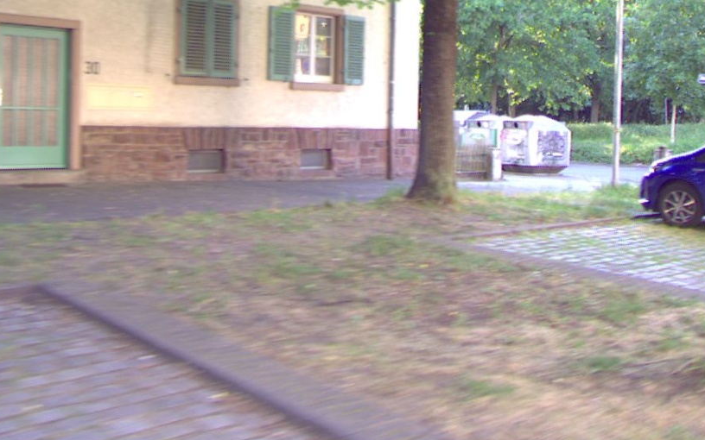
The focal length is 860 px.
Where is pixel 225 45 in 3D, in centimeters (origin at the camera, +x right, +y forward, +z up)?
(-227, 1512, 302)

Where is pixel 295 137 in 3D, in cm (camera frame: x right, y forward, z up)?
(-110, 1636, 153)

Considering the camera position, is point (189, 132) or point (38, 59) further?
point (189, 132)

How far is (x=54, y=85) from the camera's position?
13.4 meters

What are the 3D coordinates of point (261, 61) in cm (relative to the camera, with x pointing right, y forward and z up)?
(-170, 1569, 282)

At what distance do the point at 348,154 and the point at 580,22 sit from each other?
32.4 metres

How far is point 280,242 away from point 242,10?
791cm

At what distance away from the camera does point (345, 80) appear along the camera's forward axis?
17066 mm

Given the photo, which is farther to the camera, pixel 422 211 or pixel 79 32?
pixel 79 32

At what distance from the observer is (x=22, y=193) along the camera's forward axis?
456 inches

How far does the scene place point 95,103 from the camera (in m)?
13.6

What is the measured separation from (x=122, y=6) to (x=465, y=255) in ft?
27.2

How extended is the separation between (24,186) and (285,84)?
5515mm

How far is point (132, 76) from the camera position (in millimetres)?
14009

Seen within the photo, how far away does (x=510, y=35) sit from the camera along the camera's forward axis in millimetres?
39893

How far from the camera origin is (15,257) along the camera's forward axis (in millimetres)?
7213

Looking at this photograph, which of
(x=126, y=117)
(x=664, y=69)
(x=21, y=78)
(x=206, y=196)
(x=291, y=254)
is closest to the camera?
(x=291, y=254)

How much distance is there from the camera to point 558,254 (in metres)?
8.89

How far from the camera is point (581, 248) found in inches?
364

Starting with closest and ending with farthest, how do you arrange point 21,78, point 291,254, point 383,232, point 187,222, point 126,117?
point 291,254
point 383,232
point 187,222
point 21,78
point 126,117

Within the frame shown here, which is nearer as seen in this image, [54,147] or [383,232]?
[383,232]

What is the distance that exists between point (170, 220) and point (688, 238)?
19.6ft

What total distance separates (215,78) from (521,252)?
8185 mm
